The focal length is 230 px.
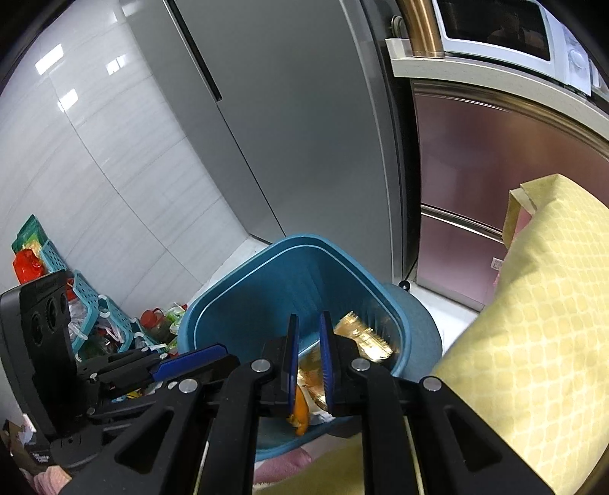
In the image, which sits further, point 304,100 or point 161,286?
point 161,286

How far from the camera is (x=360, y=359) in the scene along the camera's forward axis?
0.264 ft

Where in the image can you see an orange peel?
(301,411)

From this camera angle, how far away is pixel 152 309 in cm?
107.3

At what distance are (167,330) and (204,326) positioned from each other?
1.016 m

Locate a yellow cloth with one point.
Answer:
(552, 305)

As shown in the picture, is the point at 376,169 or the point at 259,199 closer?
the point at 376,169

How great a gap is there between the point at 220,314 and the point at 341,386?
0.230 meters

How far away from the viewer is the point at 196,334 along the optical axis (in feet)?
0.746

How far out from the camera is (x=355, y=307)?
9.91 inches

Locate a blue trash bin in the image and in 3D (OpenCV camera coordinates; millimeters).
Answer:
(236, 289), at (-82, 31, 269)

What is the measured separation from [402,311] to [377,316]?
4.4 cm

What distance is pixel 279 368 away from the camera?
0.080 meters

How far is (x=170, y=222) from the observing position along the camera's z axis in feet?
3.295

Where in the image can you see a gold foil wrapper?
[362,335]

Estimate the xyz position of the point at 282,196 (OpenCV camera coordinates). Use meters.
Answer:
(-0.082, -0.238, 0.801)

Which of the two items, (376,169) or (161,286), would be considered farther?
(161,286)

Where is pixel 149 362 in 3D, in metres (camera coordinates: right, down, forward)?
(-0.112, 0.071, 0.129)

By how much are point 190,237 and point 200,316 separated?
1.025 metres

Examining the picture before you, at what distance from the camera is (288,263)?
283 mm

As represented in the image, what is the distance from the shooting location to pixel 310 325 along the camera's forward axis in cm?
37.8
